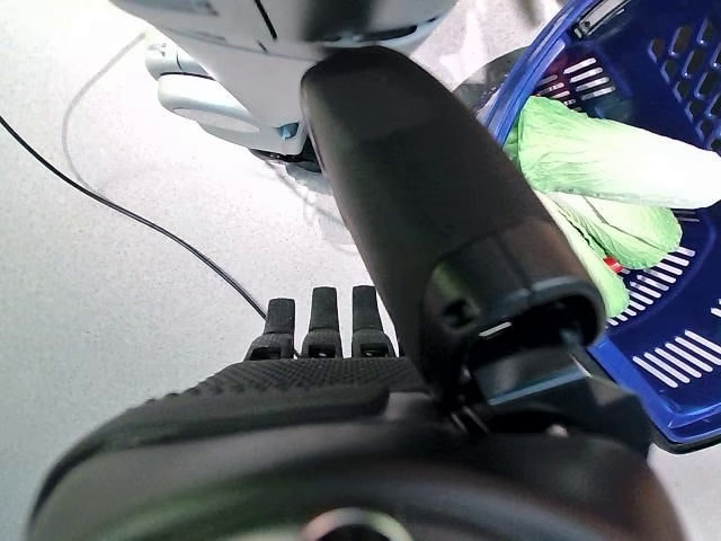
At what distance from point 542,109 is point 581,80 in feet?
0.607

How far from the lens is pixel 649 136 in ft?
1.143

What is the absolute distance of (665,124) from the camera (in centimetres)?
41.5

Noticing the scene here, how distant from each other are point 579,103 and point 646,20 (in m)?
0.129

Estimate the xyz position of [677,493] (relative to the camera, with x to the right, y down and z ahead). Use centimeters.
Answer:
(78.4, 56.9, 82.2)

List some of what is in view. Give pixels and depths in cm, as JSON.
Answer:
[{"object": "basket", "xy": [666, 372], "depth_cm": 41.9}]

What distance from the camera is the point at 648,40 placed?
1.171ft

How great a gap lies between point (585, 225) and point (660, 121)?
147mm

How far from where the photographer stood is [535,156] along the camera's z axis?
0.332 meters

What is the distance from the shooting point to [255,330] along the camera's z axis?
0.637 meters

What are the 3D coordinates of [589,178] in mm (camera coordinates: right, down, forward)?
(235, -85, 350)

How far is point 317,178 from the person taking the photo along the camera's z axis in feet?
1.917

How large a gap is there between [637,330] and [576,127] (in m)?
0.321

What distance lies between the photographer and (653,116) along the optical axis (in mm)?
417

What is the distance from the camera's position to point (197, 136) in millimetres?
569
